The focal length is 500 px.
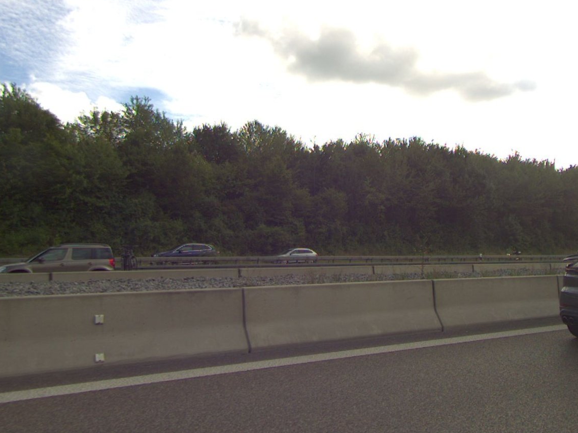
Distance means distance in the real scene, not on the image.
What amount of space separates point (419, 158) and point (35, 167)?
160 feet

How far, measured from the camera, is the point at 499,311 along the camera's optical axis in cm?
596

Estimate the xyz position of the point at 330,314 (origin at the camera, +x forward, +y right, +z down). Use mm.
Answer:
(7295, 615, 1386)

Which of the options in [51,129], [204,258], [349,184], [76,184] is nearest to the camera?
[204,258]

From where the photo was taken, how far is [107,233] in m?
46.4

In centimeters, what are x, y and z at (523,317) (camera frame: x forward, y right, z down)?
(554, 263, 109)

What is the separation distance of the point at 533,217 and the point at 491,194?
1158 centimetres

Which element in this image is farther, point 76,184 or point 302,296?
point 76,184

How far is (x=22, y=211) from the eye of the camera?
1752 inches

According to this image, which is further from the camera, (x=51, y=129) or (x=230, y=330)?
(x=51, y=129)

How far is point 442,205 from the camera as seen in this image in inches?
2806

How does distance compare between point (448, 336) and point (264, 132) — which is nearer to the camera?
point (448, 336)

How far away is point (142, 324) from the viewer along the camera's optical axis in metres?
5.96

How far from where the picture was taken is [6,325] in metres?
5.24

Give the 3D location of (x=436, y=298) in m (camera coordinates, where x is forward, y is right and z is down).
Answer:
(8.43, 2.50, 1.34)

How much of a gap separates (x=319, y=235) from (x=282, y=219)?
4669 millimetres

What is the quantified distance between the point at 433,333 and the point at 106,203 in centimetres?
4512

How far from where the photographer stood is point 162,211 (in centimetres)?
5385

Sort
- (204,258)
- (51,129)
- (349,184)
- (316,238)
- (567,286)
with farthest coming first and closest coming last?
(349,184), (316,238), (51,129), (204,258), (567,286)

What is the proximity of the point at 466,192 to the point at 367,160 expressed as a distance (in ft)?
52.4

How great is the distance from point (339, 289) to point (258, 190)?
168 feet

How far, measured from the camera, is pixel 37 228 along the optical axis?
4439 cm

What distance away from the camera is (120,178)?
53.2 m
